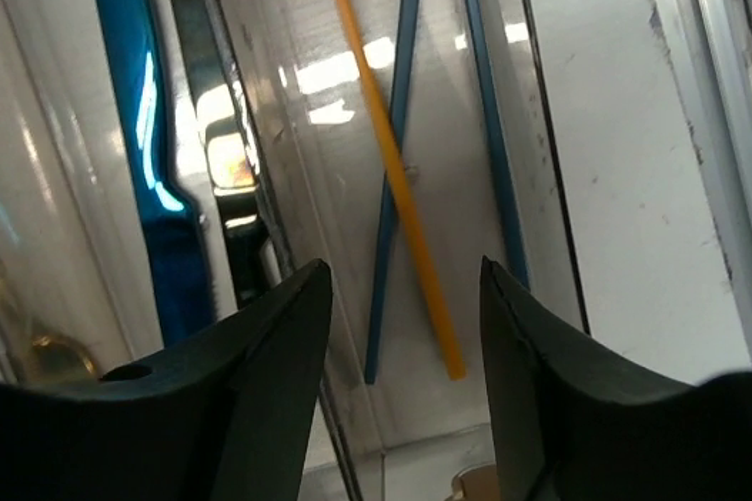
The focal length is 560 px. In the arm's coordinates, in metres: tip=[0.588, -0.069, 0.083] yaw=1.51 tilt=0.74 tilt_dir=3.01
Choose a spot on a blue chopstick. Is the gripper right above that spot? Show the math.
Blue chopstick: pixel (410, 12)
Where the gripper would land: (401, 229)
Error right in the image ≈ 0.003 m
Error up in the image ≈ 0.078 m
Image right, in the arm's axes = (cos(yaw), sin(yaw)) = (cos(1.51), sin(1.51)) = (0.061, 0.998)
Image up, in the arm's axes = (-sin(yaw), cos(yaw)) = (-0.998, 0.061)
Move = error right × image right + error up × image up = 0.003 × (0.061, 0.998) + 0.078 × (-0.998, 0.061) = (-0.078, 0.008) m
Target = tip + move = (0.588, -0.069) + (-0.078, 0.008) = (0.510, -0.061) m
Distance to move = √((-0.078)² + 0.008²) = 0.078 m
Lined up (within 0.02 m)? 0.078 ≥ 0.02, so no
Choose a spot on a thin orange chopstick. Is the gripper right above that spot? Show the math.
Thin orange chopstick: pixel (391, 157)
Where the gripper would land: (401, 229)
Error right in the image ≈ -0.004 m
Error up in the image ≈ 0.027 m
Image right, in the arm's axes = (cos(yaw), sin(yaw)) = (cos(1.51), sin(1.51)) = (0.061, 0.998)
Image up, in the arm's axes = (-sin(yaw), cos(yaw)) = (-0.998, 0.061)
Move = error right × image right + error up × image up = -0.004 × (0.061, 0.998) + 0.027 × (-0.998, 0.061) = (-0.027, -0.002) m
Target = tip + move = (0.588, -0.069) + (-0.027, -0.002) = (0.561, -0.071) m
Distance to move = √((-0.027)² + (-0.002)²) = 0.027 m
Lined up (within 0.02 m)? 0.027 ≥ 0.02, so no
